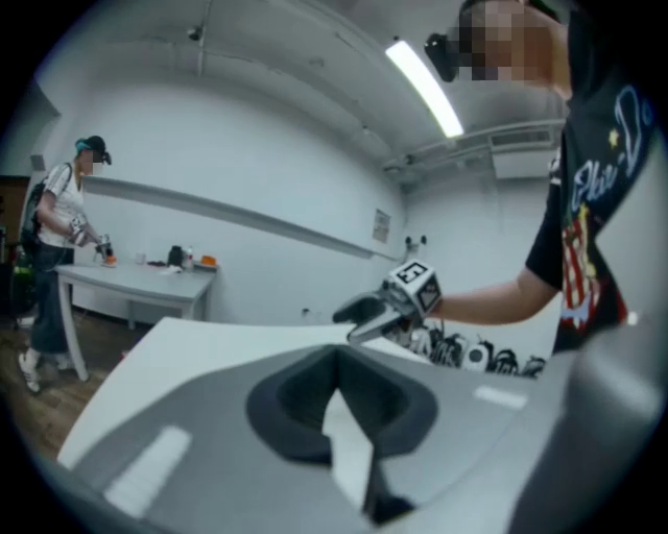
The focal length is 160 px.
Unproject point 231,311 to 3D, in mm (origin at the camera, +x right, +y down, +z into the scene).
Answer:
(-1182, 513, 1556)

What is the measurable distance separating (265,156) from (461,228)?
10.065 feet

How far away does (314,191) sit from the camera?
1.924 meters

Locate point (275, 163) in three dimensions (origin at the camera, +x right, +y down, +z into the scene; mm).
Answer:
(-709, -1205, 1582)

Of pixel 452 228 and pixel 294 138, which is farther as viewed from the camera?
pixel 452 228

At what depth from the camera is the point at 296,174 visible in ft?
5.758

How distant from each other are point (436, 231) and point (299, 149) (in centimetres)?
260.1

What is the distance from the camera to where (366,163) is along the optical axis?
2.408m

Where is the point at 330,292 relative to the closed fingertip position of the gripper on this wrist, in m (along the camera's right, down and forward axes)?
(-0.089, 0.340, 2.200)

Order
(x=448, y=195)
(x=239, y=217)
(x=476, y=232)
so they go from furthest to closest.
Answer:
(x=448, y=195)
(x=476, y=232)
(x=239, y=217)

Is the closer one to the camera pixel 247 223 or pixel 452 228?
pixel 247 223

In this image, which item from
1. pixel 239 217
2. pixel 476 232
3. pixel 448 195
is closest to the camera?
pixel 239 217

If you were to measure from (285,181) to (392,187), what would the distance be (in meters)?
2.176

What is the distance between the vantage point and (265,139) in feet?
4.799

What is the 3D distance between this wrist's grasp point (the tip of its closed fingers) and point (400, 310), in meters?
0.194

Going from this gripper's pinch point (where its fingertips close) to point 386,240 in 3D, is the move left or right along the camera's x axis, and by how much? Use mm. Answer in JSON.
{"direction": "right", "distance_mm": 945}

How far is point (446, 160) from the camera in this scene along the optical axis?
195.6 cm

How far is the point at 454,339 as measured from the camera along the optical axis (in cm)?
166.8

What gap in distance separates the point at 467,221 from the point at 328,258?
238.5 centimetres

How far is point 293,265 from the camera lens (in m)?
1.948

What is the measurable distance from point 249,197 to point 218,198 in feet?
1.070

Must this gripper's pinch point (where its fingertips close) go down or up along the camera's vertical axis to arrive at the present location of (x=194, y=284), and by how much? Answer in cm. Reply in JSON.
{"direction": "down", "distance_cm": 6.8}

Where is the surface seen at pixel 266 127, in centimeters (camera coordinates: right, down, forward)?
(-83.0, -166.6, 143.8)

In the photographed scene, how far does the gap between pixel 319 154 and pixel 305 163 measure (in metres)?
0.286

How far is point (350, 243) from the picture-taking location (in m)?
2.364

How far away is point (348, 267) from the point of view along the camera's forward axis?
2.460 metres
